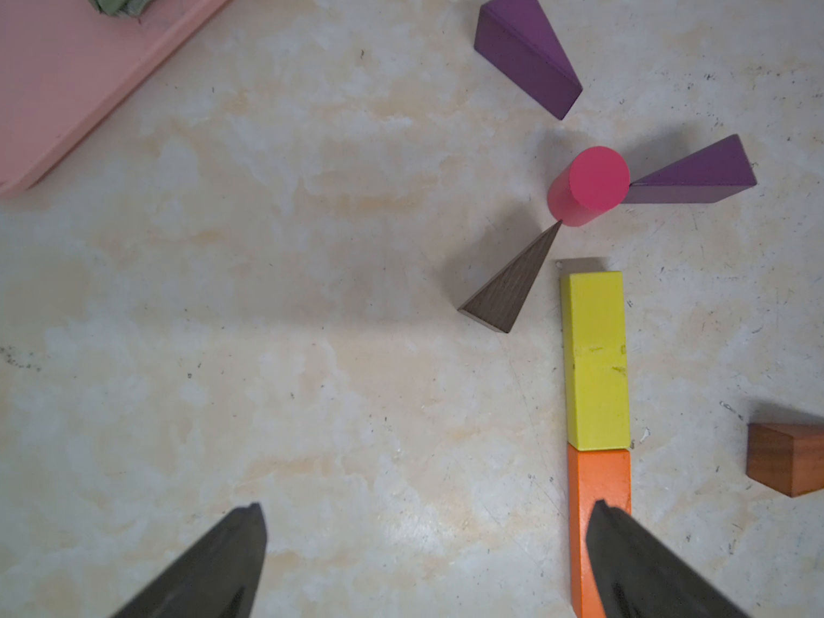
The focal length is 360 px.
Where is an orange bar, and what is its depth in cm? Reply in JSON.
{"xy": [599, 470], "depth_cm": 19.2}
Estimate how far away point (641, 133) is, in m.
0.205
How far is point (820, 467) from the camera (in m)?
0.187
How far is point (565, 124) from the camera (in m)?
0.205
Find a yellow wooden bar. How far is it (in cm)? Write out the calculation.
Position in the image: (592, 292)
Edge pixels: (564, 362), (626, 359)
Size in the image = sqrt((626 - 564)^2 + (362 - 359)^2) = 62 px
Actual size: about 3.1 cm
Depth = focal length * actual size / size in the image = 360 * 3.1 / 62 = 18.0 cm
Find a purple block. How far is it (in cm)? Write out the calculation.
Position in the image: (517, 40)
Edge pixels: (501, 71), (558, 41)
Size in the image = sqrt((558 - 501)^2 + (71 - 41)^2) = 64 px
Actual size: about 3.2 cm
Depth = focal length * actual size / size in the image = 360 * 3.2 / 64 = 18.0 cm
